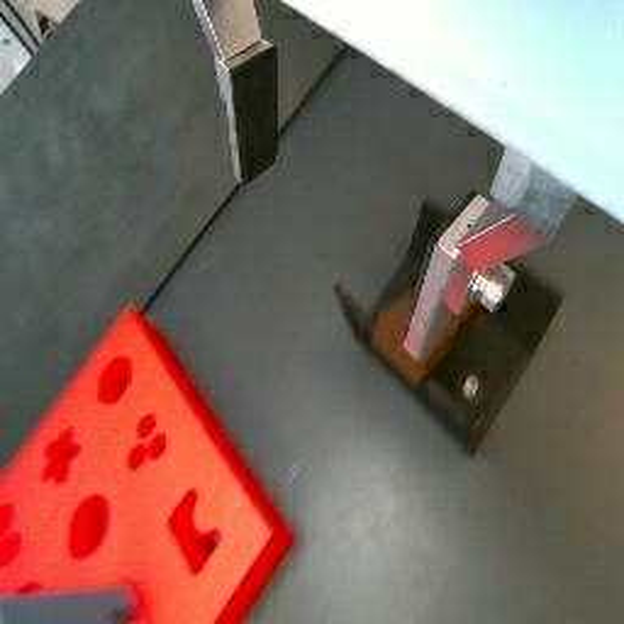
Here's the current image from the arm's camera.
Distance between the surface at 478,257 and the surface at 301,101 please
Round it. Tell me briefly.

Straight line: 41 centimeters.

What is the Euclidean distance between the surface at 298,76 and the surface at 76,74? Round it. Tell me briefly.

They're about 24 centimeters apart.

Camera-to-surface at 301,101 range? Round it. Tell me briefly.

Close to 46 centimeters.

